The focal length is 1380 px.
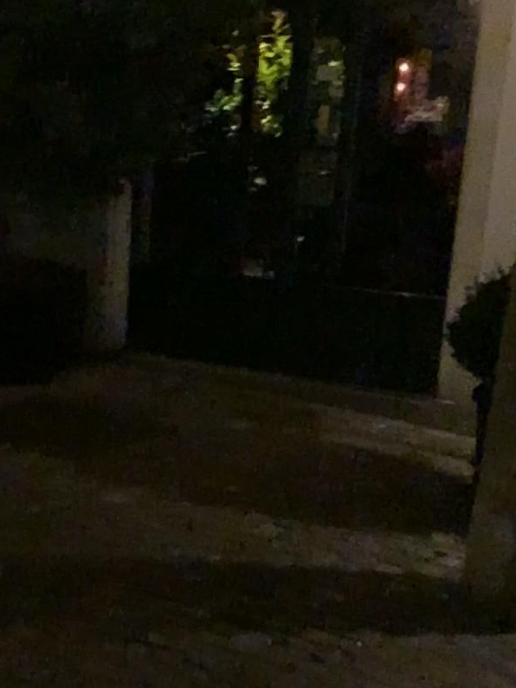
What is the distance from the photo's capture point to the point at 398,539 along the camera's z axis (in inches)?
188

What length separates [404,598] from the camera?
4.18 meters

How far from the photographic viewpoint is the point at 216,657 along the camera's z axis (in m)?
3.62

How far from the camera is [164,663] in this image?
354 centimetres
